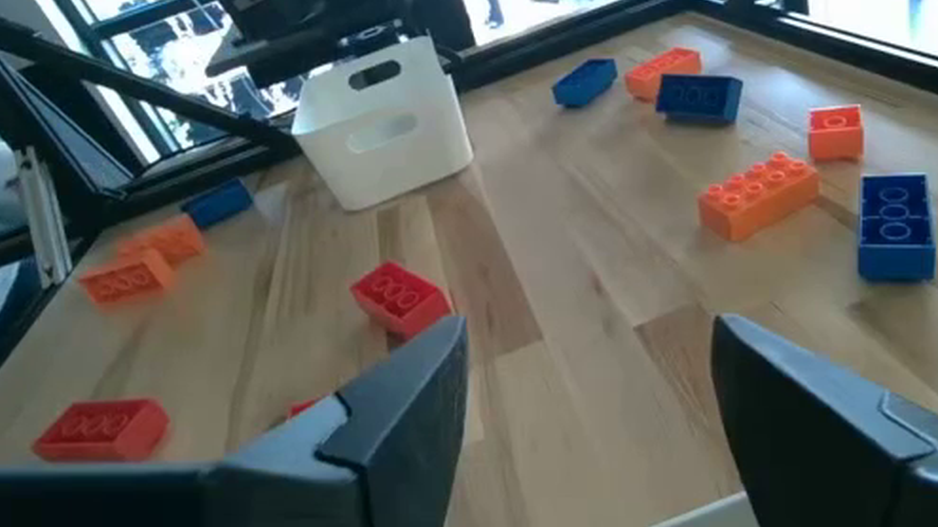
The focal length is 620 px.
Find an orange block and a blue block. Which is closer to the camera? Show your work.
Orange block: pixel (768, 192), depth ~ 35.7 cm
Blue block: pixel (895, 198), depth ~ 31.8 cm
Comparison: 31.8 < 35.7
Closer: blue block
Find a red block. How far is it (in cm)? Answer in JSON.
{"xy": [107, 431], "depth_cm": 33.5}
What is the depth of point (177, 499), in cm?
3.6
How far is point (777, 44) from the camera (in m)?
0.585
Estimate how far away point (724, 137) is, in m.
0.465
